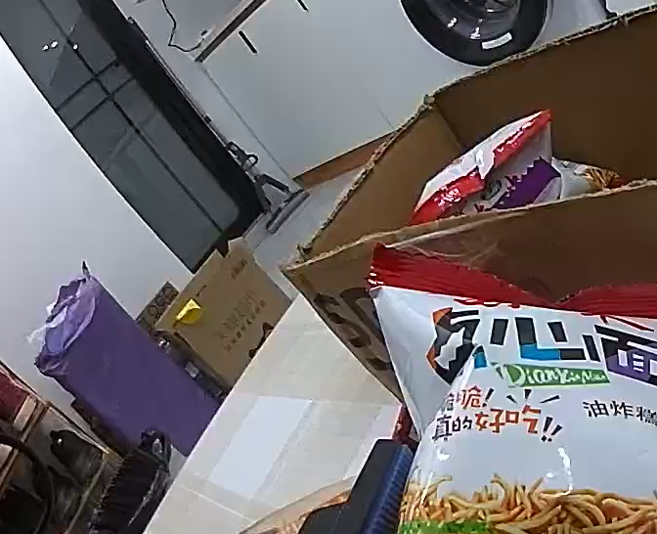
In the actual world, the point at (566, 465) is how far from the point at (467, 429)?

The segment joining the point at (566, 465) and the point at (467, 429) has a length of 0.02 m.

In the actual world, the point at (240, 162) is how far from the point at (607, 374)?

The segment joining the point at (240, 162) and the point at (607, 374) has a length of 3.70 m.

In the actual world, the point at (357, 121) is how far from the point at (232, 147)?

The segment joining the point at (357, 121) and the point at (232, 147) has a length of 0.93 m.

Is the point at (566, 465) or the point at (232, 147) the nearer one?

Comparing how far the point at (566, 465) and the point at (232, 147) are from the camera, the nearer is the point at (566, 465).

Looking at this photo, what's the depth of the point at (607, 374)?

The distance from the camera to the point at (607, 374) comes out to 0.10 m.

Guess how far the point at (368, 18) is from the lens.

The point at (368, 18) appears at a camera distance of 2.59 m.

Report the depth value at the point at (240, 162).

The point at (240, 162) lies at roughly 3.69 m from the camera.

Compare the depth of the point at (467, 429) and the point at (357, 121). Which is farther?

Of the point at (467, 429) and the point at (357, 121), the more distant from the viewpoint is the point at (357, 121).

